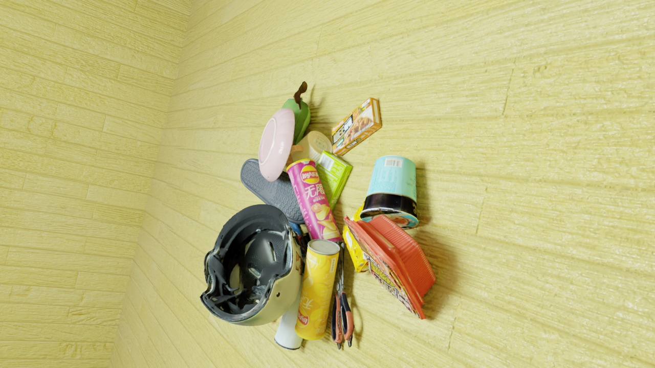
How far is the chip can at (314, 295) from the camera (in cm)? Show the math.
Edges: (324, 239), (308, 340)
Actual size parallel to the image plane ≈ 22.1 cm
Size in pixels = sqrt((324 - 308)^2 + (340 - 239)^2) = 102 px
Focal length ≈ 470 px
Depth = focal length * actual size / size in pixels = 470 * 22.1 / 102 = 101.8 cm
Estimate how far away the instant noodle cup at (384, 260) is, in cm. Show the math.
Edges: (345, 216), (424, 295)
Actual size parallel to the image plane ≈ 19.6 cm
Size in pixels = sqrt((424 - 345)^2 + (295 - 216)^2) = 112 px
Depth = focal length * actual size / size in pixels = 470 * 19.6 / 112 = 82.2 cm
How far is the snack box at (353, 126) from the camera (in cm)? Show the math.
Edges: (332, 146), (380, 108)
Actual size parallel to the image plane ≈ 14.2 cm
Size in pixels = sqrt((380 - 332)^2 + (146 - 108)^2) = 61 px
Depth = focal length * actual size / size in pixels = 470 * 14.2 / 61 = 109.4 cm
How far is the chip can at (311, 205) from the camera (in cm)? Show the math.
Edges: (298, 160), (327, 240)
Actual size parallel to the image plane ≈ 19.7 cm
Size in pixels = sqrt((327 - 298)^2 + (240 - 160)^2) = 85 px
Depth = focal length * actual size / size in pixels = 470 * 19.7 / 85 = 108.9 cm
